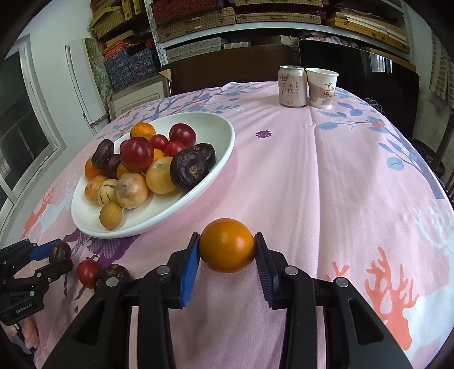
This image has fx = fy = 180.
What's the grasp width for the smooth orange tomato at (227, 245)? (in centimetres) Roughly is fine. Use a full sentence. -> Edge to edge, the smooth orange tomato at (227, 245) spans 4 cm.
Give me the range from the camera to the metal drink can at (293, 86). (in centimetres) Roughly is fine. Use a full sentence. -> The scene depth at the metal drink can at (293, 86) is 29 cm.
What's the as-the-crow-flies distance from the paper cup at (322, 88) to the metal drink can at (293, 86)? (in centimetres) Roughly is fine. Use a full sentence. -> The actual distance between the paper cup at (322, 88) and the metal drink can at (293, 86) is close to 6 cm.
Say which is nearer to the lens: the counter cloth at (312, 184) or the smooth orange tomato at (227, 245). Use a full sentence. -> Looking at the counter cloth at (312, 184) and the smooth orange tomato at (227, 245), what sits nearer the lens is the smooth orange tomato.
